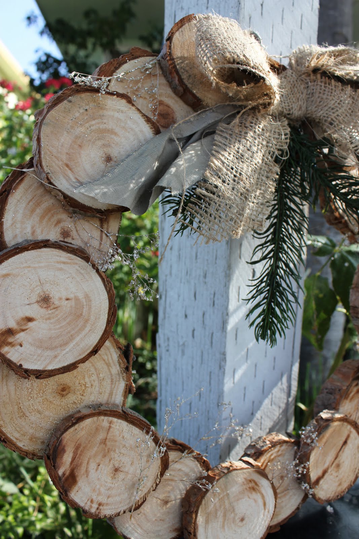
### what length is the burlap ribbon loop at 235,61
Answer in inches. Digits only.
3.4

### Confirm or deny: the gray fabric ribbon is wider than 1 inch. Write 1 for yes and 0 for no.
1

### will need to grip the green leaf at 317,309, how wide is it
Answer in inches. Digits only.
1.4

